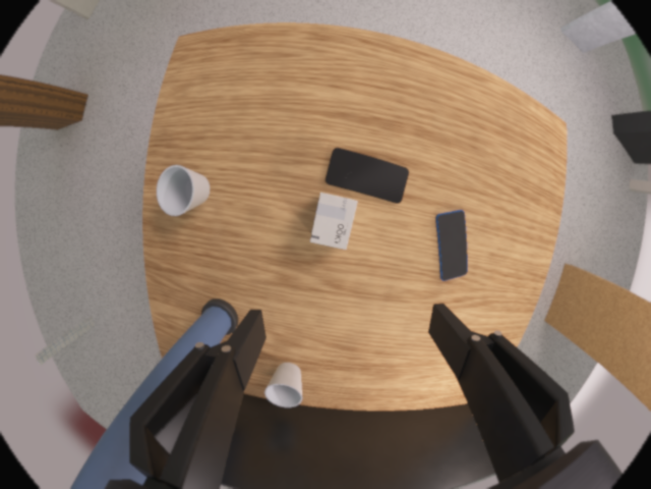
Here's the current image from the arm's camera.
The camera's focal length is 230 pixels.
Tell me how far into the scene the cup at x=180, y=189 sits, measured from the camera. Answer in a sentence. From the lens, the cup at x=180, y=189 is about 40.5 centimetres away.
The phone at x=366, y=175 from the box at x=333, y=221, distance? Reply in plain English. Straight-line distance, the phone at x=366, y=175 to the box at x=333, y=221: 11.1 centimetres.
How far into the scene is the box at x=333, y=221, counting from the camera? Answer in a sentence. In camera coordinates, the box at x=333, y=221 has a depth of 37.6 centimetres.
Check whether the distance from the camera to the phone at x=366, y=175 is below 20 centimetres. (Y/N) N.
